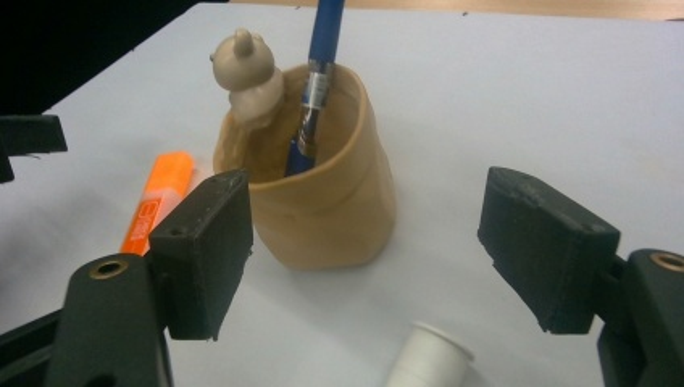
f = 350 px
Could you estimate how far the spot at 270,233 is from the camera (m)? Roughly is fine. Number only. 0.15
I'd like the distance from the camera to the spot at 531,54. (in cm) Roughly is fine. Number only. 25
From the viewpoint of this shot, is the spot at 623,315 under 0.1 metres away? Yes
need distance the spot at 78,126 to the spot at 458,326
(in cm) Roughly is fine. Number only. 41
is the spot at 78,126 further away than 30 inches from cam No
